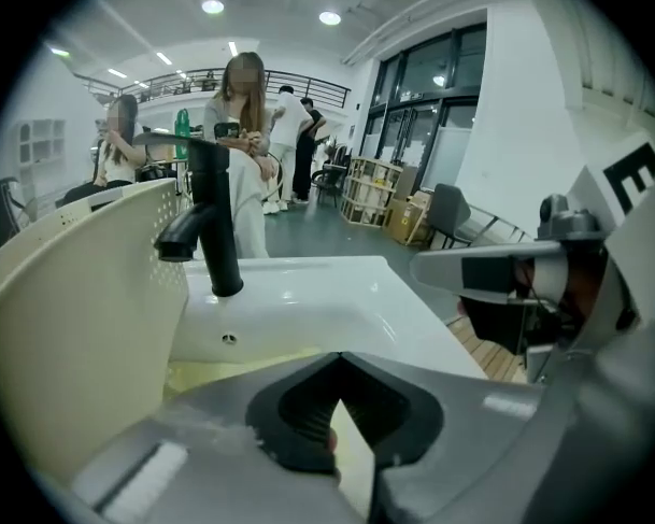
Of the spot at (403, 288) and the spot at (328, 147), is the latter farther from the camera?
yep

How much distance separates the camera from the spot at (352, 144)?
Along the camera's viewing axis, the spot at (352, 144) is 12.8 feet out.

Is the spot at (280, 200) more than 10 feet from where the picture was taken?
nope

what is distance of the spot at (381, 404) to the camera
The distance from the camera to the spot at (381, 404) is 0.2 feet.

Estimate the real-world distance between the spot at (280, 200) and the spot at (403, 288).
The distance from the spot at (280, 200) to the spot at (403, 288) is 7.4 feet.

Based on this photo, what's the distance between the spot at (437, 263) and the spot at (381, 404)?
The direct distance between the spot at (437, 263) and the spot at (381, 404) works out to 0.3 feet.

What's the distance from my viewpoint to the spot at (414, 173)?
The camera sees the spot at (414, 173) at a depth of 8.7 feet.

How far away from the viewer does the spot at (437, 263) sit?
In camera coordinates, the spot at (437, 263) has a depth of 0.3 feet.

